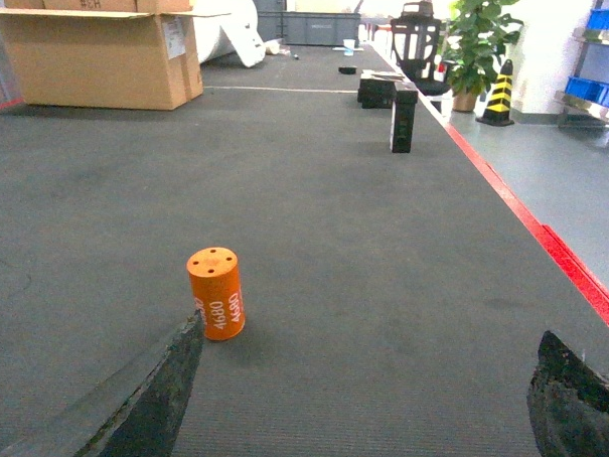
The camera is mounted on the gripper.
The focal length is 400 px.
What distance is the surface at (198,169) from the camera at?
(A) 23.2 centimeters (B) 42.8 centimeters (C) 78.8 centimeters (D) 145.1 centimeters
(C)

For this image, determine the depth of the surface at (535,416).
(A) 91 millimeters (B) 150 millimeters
(A)

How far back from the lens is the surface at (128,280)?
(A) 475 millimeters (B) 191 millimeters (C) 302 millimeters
(A)

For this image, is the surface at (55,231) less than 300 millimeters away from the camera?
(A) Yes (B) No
(B)

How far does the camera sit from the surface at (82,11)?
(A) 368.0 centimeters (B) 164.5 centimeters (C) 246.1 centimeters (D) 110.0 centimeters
(D)

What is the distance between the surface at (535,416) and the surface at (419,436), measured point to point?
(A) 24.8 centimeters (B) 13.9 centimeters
(A)

